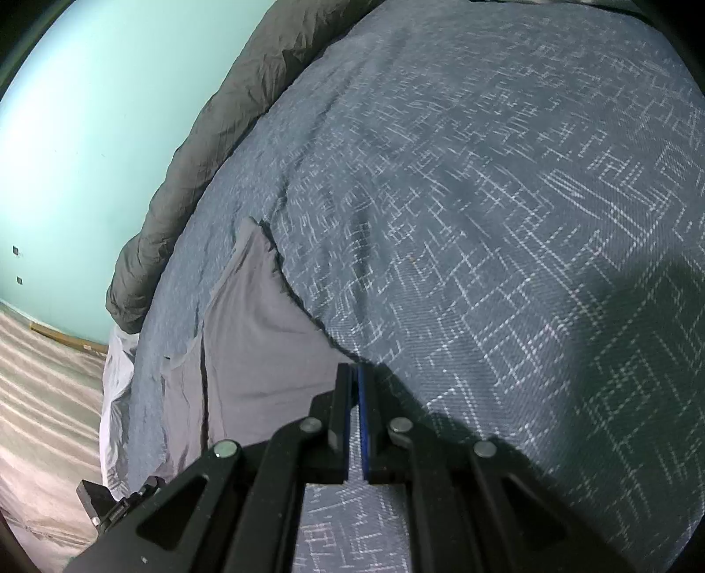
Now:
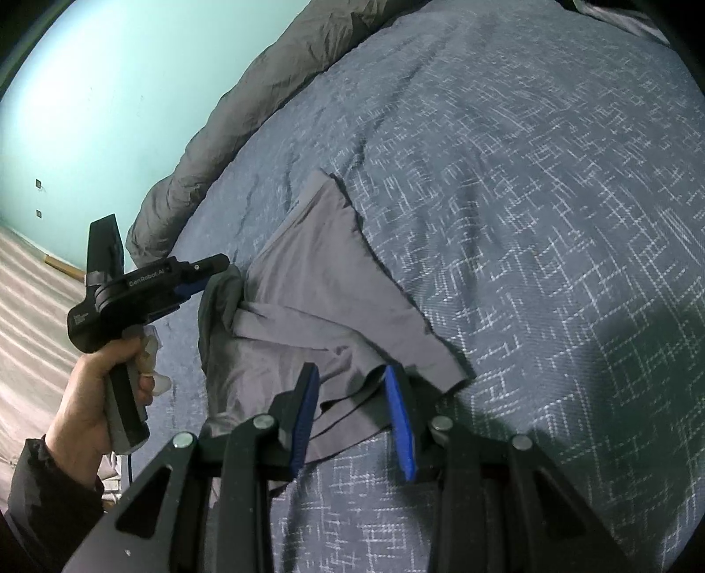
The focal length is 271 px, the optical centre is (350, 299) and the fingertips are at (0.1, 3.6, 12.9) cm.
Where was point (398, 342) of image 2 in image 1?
[311, 364]
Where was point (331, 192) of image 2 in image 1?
[259, 238]
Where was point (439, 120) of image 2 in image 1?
[343, 150]
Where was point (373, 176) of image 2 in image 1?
[292, 215]
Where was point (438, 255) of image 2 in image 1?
[337, 280]
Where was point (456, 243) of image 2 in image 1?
[348, 266]
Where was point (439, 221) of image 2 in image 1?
[338, 248]
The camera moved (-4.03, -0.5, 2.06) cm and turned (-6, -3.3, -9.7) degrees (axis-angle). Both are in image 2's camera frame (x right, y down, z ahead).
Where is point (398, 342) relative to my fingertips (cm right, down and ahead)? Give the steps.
Match in image 1: (311, 364)
Lens distortion: small
Without the rotation = (311, 364) rotated by (6, 3.3, 9.7) degrees = (320, 328)
Shift in x = 320 - 398 = -78 px
Pixels from centre = 320 - 350 = -30 px
Depth = (focal length * move right - pixels from centre * move ahead) / shift = (271 * (-4.03) - (-30) * 2.06) / (-78) = (-1092.13 - (-61.8)) / (-78) = -1030.33 / (-78) = 13.2 cm
Right of the camera = (x - centre x) * depth / focal length = (398 - 350) * 13.2 / 271 = 2.3 cm
Down from the camera = (y - centre y) * depth / focal length = (342 - 299) * 13.2 / 271 = 2.1 cm
From the fingertips = (right, down, depth) - fingertips = (2.3, 2.1, 13.2) - (0.1, 3.6, 12.9) = (2.2, -1.5, 0.3) cm
Between the fingers? maybe
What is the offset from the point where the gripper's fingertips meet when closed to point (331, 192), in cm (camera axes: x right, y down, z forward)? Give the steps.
Match in image 1: (259, 238)
Lens distortion: too large to triangulate
Depth by eye ≈ 21.5 cm
Right of the camera ≈ -1.6 cm
Down from the camera ≈ -8.9 cm
From the fingertips = (right, down, depth) - fingertips = (-1.6, -8.9, 21.5) - (0.1, 3.6, 12.9) = (-1.7, -12.5, 8.6) cm
Between the fingers? no
